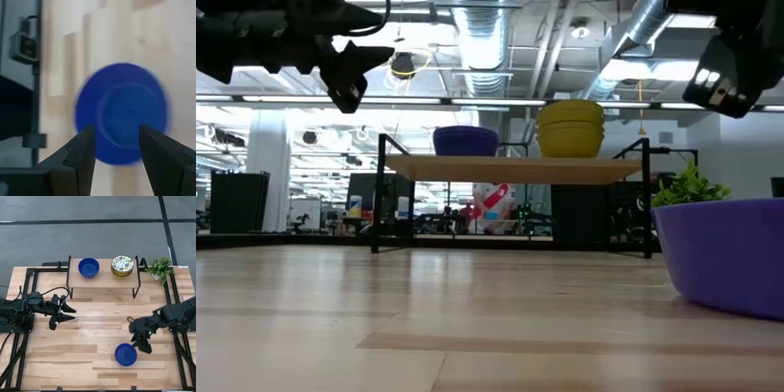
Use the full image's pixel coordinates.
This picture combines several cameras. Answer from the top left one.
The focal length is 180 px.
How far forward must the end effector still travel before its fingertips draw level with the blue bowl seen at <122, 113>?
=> Around 12.5 cm forward.
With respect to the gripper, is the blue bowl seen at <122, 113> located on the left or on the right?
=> Right.
